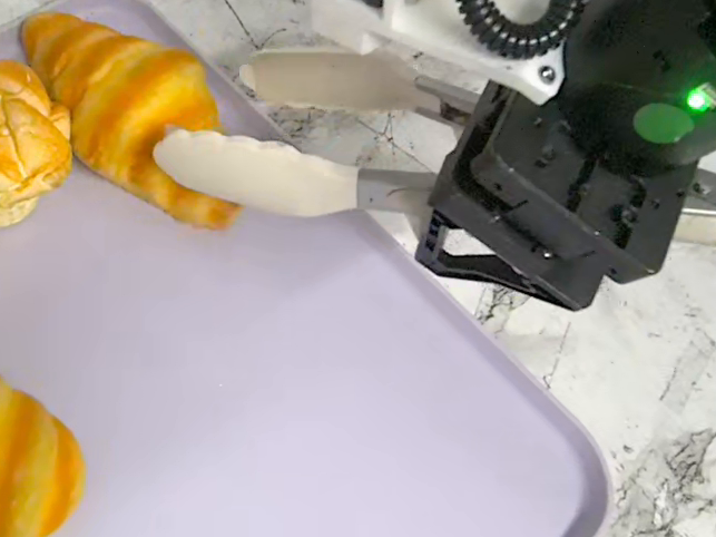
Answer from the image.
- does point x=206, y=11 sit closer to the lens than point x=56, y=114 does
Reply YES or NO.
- NO
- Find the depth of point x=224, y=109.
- About 41.7 cm
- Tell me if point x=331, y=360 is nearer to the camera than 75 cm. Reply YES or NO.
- YES
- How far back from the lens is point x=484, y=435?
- About 37.5 cm
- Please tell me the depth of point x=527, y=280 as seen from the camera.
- About 29.2 cm
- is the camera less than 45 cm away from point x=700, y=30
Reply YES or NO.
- YES
